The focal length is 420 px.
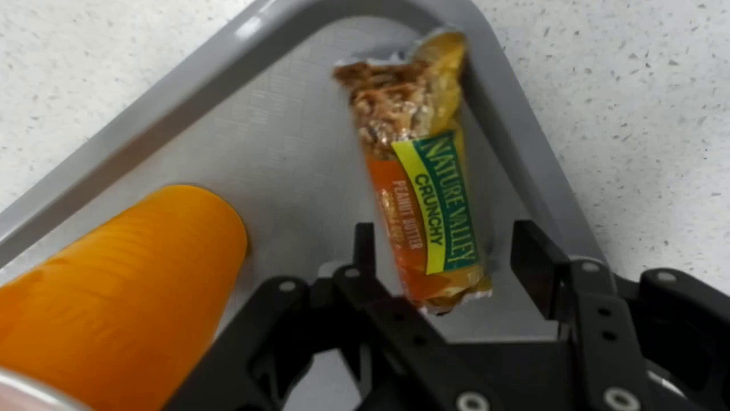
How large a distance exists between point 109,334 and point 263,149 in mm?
100

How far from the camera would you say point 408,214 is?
171 millimetres

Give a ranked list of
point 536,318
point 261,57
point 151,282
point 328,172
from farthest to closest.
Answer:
1. point 536,318
2. point 328,172
3. point 261,57
4. point 151,282

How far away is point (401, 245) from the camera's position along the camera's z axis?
181 millimetres

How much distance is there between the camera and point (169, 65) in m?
0.18

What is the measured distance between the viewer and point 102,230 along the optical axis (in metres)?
0.17

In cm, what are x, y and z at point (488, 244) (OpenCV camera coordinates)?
(6.0, 2.2, 21.0)

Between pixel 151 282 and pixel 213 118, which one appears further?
pixel 213 118

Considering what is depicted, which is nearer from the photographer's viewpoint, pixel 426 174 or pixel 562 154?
pixel 426 174

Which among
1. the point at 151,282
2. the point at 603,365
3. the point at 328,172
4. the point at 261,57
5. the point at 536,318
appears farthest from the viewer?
the point at 536,318

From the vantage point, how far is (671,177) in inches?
7.32

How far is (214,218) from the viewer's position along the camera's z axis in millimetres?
195

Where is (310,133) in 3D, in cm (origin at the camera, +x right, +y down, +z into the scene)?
(-2.6, -3.0, 18.8)

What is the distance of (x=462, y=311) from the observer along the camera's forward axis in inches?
9.18

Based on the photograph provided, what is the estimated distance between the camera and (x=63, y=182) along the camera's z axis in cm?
19.6

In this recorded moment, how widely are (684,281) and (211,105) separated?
0.18 metres

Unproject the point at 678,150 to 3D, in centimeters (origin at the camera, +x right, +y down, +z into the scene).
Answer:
(13.3, -2.2, 18.0)

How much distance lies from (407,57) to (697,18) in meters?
0.11

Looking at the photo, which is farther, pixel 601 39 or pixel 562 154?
pixel 562 154

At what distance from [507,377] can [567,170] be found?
132mm

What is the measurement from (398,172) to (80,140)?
0.519 ft

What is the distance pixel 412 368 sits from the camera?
7.7cm
